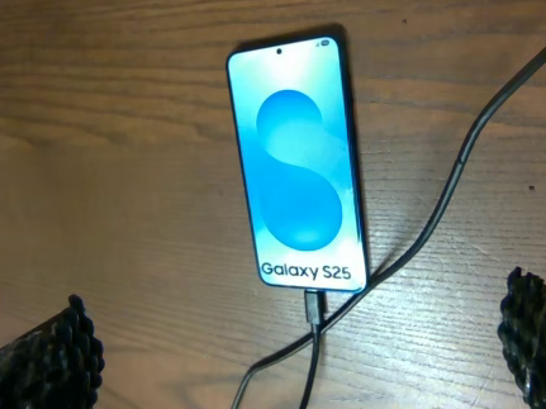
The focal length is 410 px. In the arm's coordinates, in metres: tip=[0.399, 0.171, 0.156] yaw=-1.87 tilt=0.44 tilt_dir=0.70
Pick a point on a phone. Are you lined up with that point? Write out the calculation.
Phone: pixel (286, 71)
Where the gripper would land: (388, 188)
Gap right in the image ≈ -0.060 m
Gap up in the image ≈ 0.067 m
Image right, in the arm's axes = (cos(yaw), sin(yaw)) = (cos(-1.87), sin(-1.87)) = (-0.295, -0.956)
Image up, in the arm's axes = (-sin(yaw), cos(yaw)) = (0.956, -0.295)
Move = gap right × image right + gap up × image up = -0.060 × (-0.295, -0.956) + 0.067 × (0.956, -0.295) = (0.082, 0.038) m
Target = tip + move = (0.399, 0.171) + (0.082, 0.038) = (0.481, 0.209) m
Length of the move = √(0.082² + 0.038²) = 0.090 m
Lined up (within 0.02 m)? 0.090 ≥ 0.02, so no
